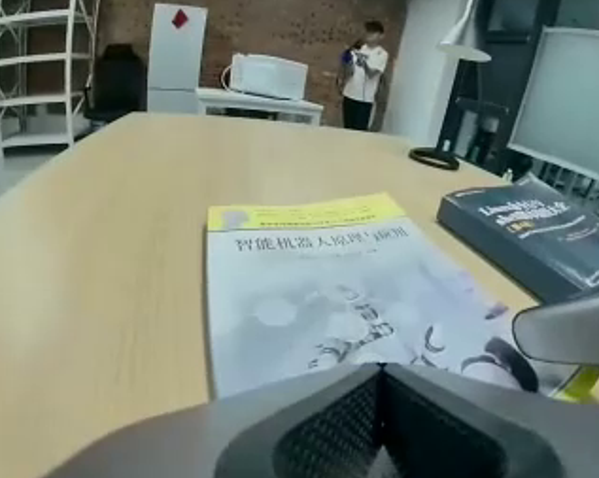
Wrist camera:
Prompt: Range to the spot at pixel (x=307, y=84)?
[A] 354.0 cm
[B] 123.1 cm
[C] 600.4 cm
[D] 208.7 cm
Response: A

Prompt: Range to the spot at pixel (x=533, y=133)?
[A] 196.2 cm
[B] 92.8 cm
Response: A

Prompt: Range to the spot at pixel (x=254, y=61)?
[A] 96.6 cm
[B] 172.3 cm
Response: B

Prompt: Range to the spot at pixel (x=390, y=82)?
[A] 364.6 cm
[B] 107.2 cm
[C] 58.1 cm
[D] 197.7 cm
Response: A

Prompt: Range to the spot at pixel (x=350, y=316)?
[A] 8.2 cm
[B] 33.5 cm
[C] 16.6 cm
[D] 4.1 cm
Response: C

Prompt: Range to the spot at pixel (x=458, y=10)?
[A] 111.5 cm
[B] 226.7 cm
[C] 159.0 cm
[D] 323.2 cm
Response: B

